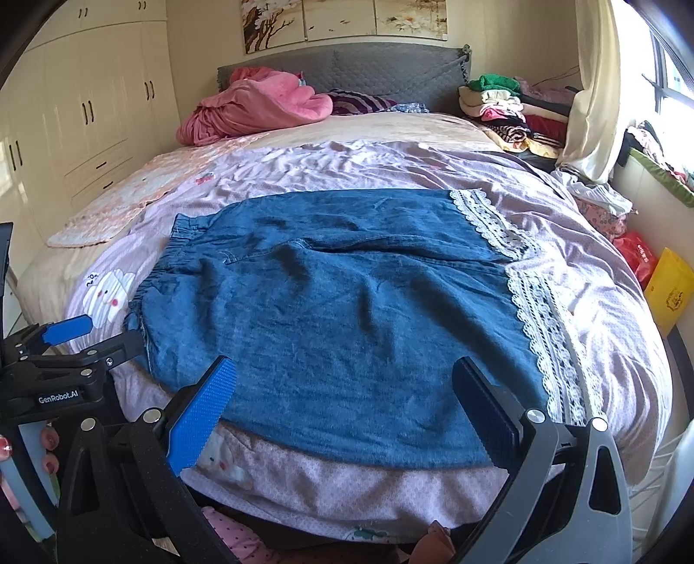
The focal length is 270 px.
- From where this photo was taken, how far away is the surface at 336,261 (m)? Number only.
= 0.258
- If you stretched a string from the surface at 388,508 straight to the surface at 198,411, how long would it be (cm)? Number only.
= 16.4
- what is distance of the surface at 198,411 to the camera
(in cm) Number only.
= 7.7
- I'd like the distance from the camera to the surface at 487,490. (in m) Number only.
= 0.132
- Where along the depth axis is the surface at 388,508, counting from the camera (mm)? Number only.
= 146
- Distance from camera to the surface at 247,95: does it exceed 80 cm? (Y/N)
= Y
